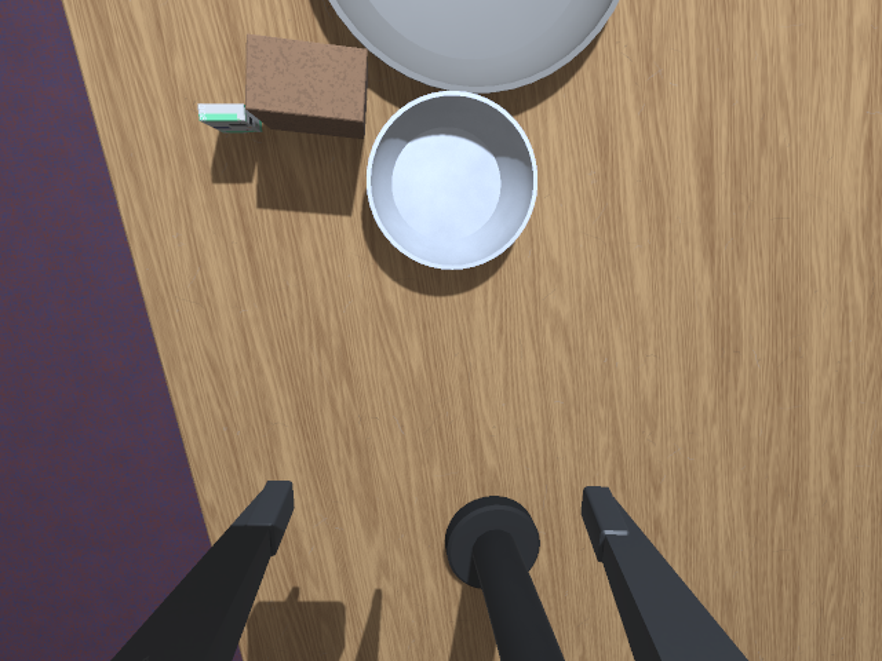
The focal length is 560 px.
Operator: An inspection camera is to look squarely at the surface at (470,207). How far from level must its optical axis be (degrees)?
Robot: 90
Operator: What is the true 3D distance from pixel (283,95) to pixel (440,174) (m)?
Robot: 0.151
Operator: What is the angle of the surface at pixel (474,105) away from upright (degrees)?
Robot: 20
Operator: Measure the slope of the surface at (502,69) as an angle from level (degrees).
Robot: 31
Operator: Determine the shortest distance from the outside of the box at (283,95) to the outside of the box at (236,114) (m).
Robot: 0.007
